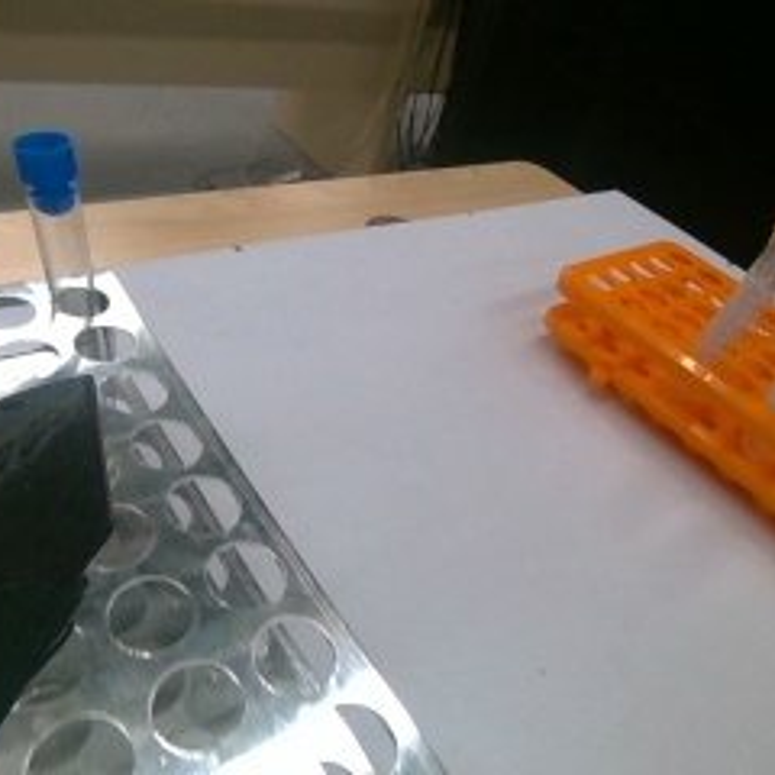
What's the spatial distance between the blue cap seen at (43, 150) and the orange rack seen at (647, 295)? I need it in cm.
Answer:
32.0
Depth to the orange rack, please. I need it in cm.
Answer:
39.7
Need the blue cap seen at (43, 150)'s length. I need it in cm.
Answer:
2.1
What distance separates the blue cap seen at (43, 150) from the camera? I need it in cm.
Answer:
19.4
